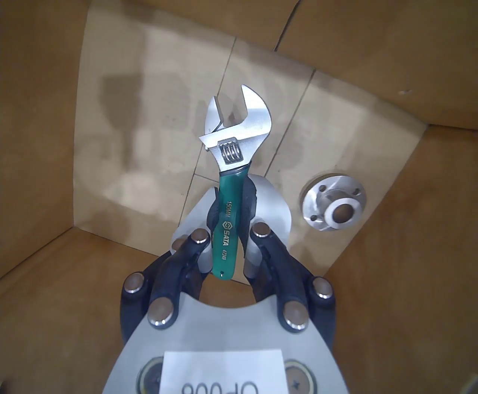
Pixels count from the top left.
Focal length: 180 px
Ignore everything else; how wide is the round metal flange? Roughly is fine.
2 in
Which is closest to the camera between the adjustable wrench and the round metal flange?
the adjustable wrench
